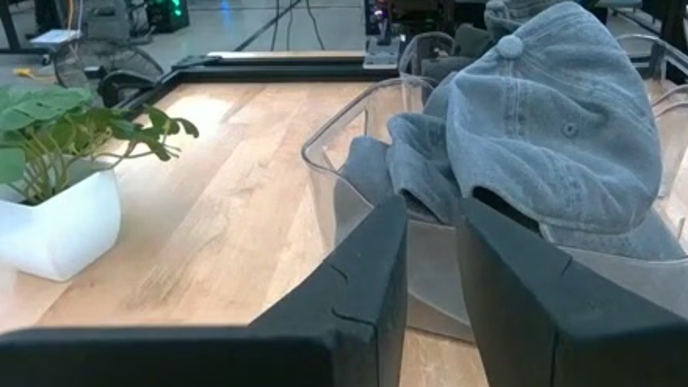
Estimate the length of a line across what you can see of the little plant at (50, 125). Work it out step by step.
Real size: about 7.6 cm
Opposite edges: (50, 86), (50, 196)
Apparent size = 196 - 86 = 110 px
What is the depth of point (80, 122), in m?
0.344
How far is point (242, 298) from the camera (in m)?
0.343
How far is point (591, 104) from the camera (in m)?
0.304
